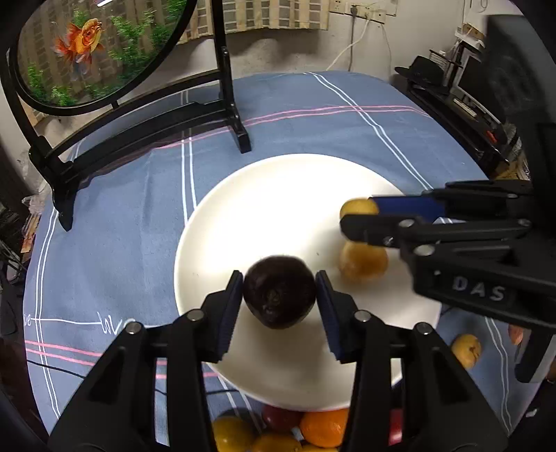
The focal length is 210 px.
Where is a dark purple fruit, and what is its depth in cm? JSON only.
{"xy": [279, 292], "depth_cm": 10.4}
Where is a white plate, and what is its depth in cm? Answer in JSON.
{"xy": [278, 209], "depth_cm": 22.8}
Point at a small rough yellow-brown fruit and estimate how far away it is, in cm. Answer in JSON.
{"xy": [358, 208], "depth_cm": 13.3}
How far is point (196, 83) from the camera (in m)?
0.24
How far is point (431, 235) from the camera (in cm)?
6.8
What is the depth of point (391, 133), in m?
0.30
